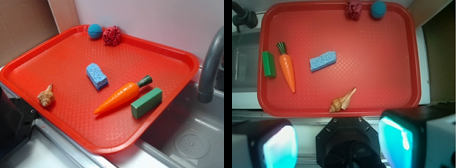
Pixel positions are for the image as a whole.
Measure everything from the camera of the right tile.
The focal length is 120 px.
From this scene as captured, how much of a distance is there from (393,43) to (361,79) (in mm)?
135

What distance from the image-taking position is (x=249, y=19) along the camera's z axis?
290 mm

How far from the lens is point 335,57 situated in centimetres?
28.5

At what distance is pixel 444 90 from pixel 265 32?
1.606ft

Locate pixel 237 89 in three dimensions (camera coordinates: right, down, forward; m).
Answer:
(-0.285, 0.011, 0.302)

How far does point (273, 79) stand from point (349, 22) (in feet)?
0.83

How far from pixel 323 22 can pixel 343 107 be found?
231 mm

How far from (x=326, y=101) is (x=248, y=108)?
0.22 meters

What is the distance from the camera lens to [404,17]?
311 millimetres

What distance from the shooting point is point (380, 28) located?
12.13 inches

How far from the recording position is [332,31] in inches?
11.98

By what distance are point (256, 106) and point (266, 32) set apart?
20.1cm

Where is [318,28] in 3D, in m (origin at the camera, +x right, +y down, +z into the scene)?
(-0.054, -0.153, 0.304)

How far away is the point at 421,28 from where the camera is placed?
323mm

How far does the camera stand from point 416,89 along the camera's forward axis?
289 mm

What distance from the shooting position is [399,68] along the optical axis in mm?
302

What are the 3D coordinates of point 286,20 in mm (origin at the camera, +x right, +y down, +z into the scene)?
(-142, -178, 304)

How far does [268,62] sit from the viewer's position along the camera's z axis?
276 mm
